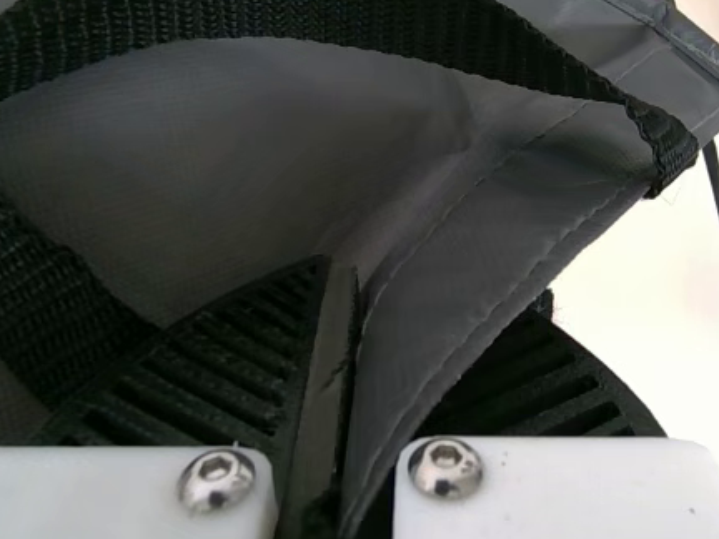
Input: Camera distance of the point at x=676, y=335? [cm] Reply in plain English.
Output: In this image, the depth of the point at x=676, y=335 is roughly 44.5 cm.
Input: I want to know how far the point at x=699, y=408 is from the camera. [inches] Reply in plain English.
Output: Along the camera's viewing axis, the point at x=699, y=408 is 17.4 in out.
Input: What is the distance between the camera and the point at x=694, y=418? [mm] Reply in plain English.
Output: In camera coordinates, the point at x=694, y=418 has a depth of 439 mm.
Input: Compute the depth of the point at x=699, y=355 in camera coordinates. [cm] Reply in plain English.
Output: The camera sees the point at x=699, y=355 at a depth of 45.2 cm.
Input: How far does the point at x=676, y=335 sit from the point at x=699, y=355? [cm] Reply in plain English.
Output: As the crow flies, the point at x=699, y=355 to the point at x=676, y=335 is 2.7 cm.
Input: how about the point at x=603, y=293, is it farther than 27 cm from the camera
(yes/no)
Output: yes
